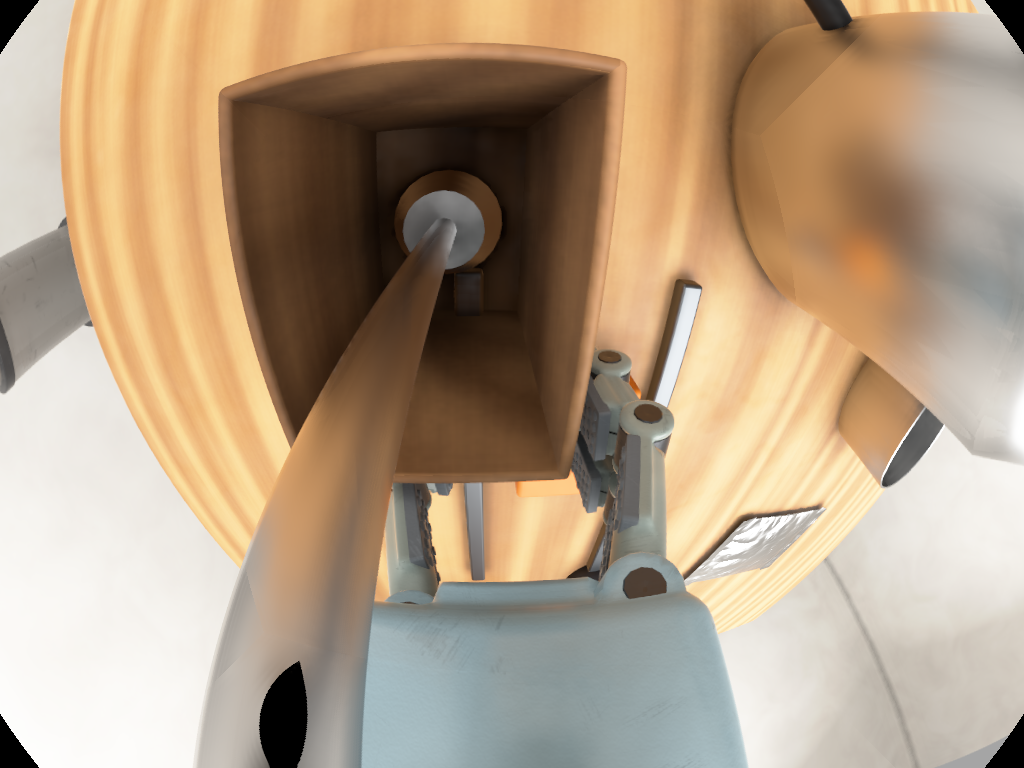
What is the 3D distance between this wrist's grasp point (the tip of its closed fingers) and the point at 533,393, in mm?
38

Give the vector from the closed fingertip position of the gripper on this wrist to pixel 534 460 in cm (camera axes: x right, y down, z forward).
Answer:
(0.4, 1.7, -6.1)

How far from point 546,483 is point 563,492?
1.4 centimetres

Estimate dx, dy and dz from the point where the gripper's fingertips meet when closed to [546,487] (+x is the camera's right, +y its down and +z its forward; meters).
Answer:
(0.017, 0.055, 0.047)

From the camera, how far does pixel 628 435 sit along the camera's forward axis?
86mm

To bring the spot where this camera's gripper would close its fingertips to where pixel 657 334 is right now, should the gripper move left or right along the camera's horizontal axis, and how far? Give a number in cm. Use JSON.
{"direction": "right", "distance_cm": 7.4}

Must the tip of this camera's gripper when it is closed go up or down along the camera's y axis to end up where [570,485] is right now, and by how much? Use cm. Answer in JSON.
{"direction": "down", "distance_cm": 5.5}

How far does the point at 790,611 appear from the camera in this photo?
1574mm

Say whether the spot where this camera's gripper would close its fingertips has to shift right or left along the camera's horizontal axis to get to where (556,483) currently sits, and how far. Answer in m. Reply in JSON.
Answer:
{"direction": "right", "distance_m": 0.022}

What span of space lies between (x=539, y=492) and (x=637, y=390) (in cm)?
7.8

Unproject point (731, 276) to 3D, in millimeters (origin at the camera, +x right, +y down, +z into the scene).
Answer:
(115, -56, 162)

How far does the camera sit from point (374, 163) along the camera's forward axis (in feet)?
0.385

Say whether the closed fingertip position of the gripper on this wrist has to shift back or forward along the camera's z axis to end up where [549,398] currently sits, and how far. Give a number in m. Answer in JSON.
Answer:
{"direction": "back", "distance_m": 0.053}

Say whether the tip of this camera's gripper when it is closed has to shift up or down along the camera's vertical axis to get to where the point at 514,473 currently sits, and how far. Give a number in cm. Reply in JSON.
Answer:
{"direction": "down", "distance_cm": 1.9}

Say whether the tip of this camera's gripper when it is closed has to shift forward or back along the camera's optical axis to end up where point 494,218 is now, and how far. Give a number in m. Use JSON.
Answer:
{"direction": "back", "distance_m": 0.021}

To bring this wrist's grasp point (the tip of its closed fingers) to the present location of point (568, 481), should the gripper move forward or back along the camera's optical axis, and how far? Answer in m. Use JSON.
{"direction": "forward", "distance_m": 0.046}

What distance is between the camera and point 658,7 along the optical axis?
0.287ft

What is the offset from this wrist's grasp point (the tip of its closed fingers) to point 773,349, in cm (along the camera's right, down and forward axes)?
(16.4, -2.3, 4.5)

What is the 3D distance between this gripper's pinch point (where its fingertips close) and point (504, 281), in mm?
46
